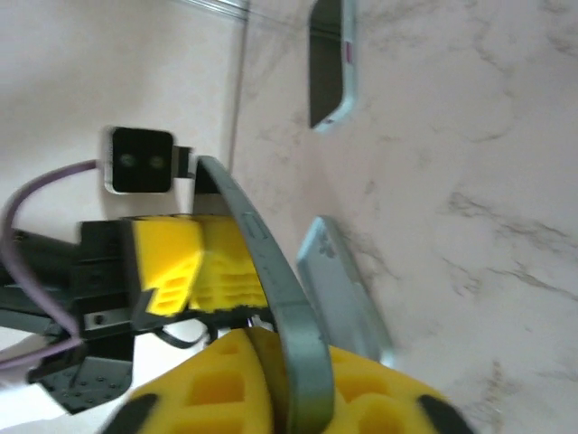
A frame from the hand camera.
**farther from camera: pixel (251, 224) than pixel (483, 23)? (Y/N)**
N

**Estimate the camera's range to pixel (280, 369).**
7.1 cm

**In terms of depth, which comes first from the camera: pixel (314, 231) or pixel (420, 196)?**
pixel (420, 196)

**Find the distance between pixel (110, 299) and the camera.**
20.6 cm

